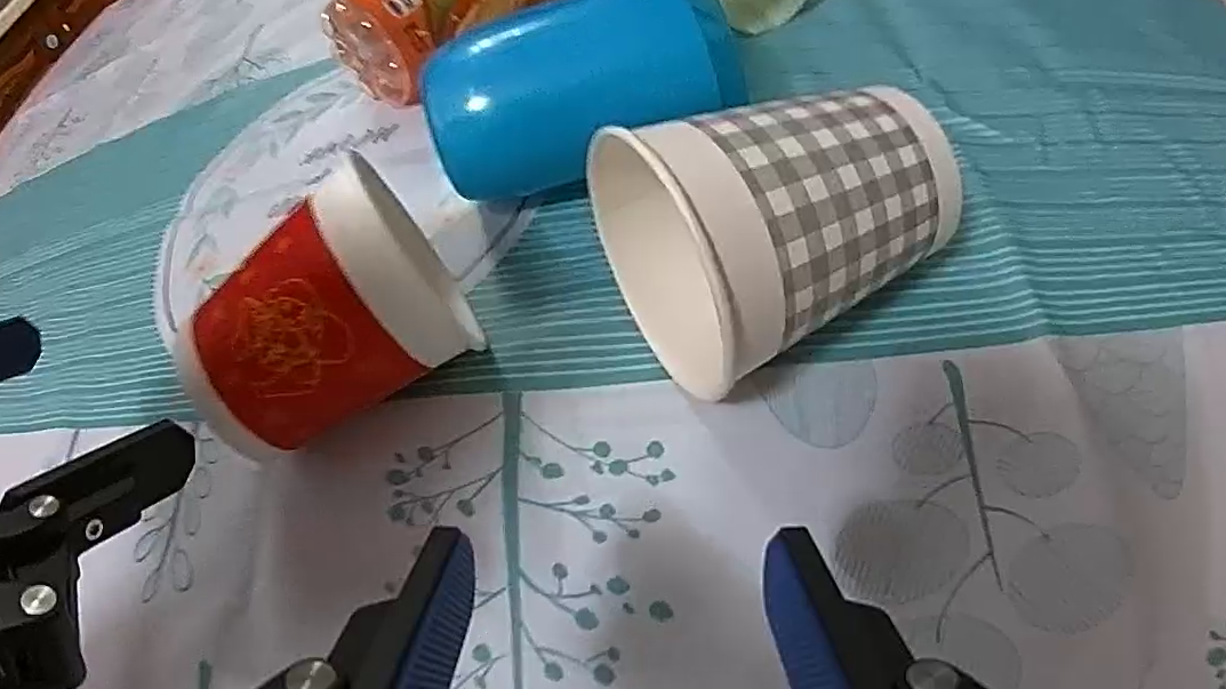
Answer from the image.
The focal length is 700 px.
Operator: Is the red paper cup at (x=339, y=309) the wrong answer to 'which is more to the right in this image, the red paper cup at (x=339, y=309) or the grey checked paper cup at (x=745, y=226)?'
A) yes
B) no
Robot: A)
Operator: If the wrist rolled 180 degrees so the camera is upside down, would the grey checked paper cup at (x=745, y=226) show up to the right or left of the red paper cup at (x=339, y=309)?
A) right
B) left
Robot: B)
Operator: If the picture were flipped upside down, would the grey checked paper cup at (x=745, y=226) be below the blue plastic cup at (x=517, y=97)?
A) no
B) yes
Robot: A)
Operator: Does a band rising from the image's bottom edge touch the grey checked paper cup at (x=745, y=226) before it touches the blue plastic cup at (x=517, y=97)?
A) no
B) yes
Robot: B)
